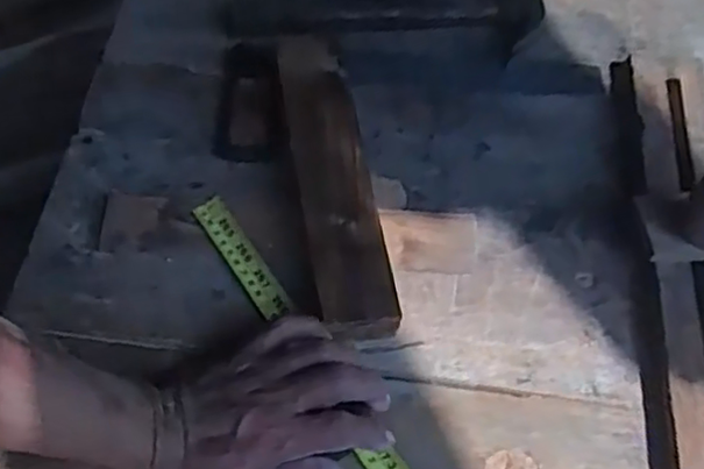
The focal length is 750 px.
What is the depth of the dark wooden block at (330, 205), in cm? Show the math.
Edges: (301, 35), (370, 340)
Physical size ≈ 22.4 cm
Apparent size = √((370 - 301)² + (340 - 35)²) = 313 px
Depth = focal length × physical size / apparent size = 750 × 22.4 / 313 = 53.7 cm
